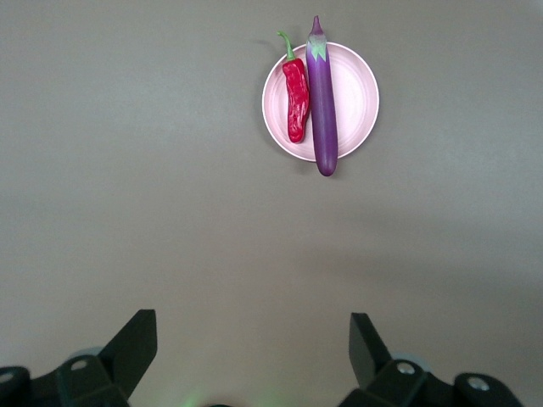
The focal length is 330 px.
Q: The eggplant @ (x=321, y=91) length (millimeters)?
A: About 254 millimeters, I think.
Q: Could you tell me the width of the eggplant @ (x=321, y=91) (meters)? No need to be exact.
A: Somewhere near 0.04 meters.
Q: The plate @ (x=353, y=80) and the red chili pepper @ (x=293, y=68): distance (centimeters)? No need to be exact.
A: ~11 centimeters
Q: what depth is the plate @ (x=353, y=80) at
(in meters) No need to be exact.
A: 0.57 meters, roughly.
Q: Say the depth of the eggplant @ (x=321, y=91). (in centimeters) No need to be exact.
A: Approximately 52 centimeters.
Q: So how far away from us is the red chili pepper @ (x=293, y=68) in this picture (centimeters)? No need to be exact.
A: Estimated at 53 centimeters.
